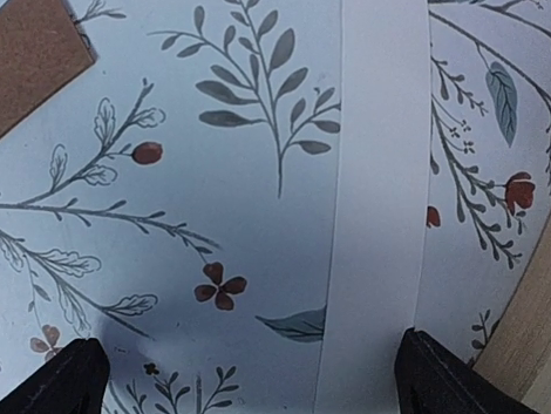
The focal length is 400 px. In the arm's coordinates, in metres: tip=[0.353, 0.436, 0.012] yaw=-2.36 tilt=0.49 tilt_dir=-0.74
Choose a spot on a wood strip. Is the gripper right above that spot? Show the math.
Wood strip: at (28, 51)
Spot straight below the gripper: (249, 357)
Gap right in the picture ~ -0.061 m
Gap up in the picture ~ 0.085 m
Picture right, in the arm's axes = (cos(yaw), sin(yaw)) = (cos(-2.36), sin(-2.36)) = (-0.710, -0.704)
Picture up, in the arm's axes = (-sin(yaw), cos(yaw)) = (0.704, -0.710)
Move = gap right * picture right + gap up * picture up = -0.061 * (-0.710, -0.704) + 0.085 * (0.704, -0.710) = (0.103, -0.017) m
New position = tip + move = (0.353, 0.436) + (0.103, -0.017) = (0.456, 0.419) m
Length of the move = sqrt(0.103**2 + (-0.017)**2) = 0.104 m
Lined up (within 0.02 m)? 0.104 >= 0.02, so no
